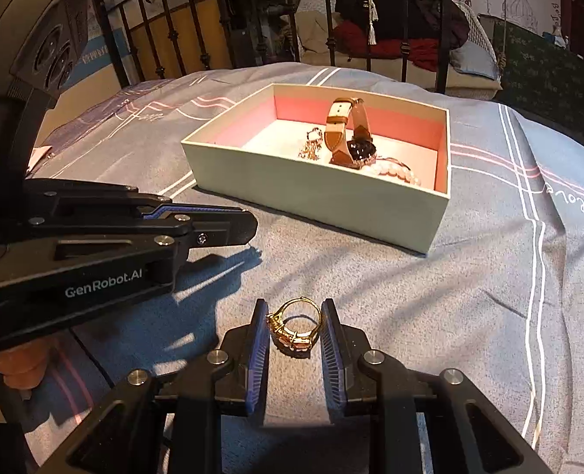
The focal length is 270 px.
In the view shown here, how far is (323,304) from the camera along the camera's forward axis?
4.64 inches

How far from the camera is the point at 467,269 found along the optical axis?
0.14 m

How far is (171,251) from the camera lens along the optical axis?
80 mm

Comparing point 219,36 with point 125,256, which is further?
point 219,36

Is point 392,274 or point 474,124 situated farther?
point 474,124

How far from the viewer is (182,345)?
0.426 ft

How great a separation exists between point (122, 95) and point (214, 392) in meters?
0.91

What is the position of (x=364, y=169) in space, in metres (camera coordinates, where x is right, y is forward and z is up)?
(0.062, 0.219, 0.058)

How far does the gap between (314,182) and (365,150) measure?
0.294ft

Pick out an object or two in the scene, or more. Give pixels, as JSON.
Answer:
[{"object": "gold ring", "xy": [296, 326]}]

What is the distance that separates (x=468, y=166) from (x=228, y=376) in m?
0.27

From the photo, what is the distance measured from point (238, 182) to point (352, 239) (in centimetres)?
9.4

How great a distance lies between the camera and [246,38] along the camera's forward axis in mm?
1121

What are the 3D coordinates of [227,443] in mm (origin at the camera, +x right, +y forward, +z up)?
(-30, 94, -95)

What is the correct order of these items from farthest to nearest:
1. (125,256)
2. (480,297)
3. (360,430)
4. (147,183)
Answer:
1. (147,183)
2. (480,297)
3. (360,430)
4. (125,256)

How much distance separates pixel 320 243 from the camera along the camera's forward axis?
17.3 cm

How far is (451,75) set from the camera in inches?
36.55

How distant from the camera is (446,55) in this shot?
559mm
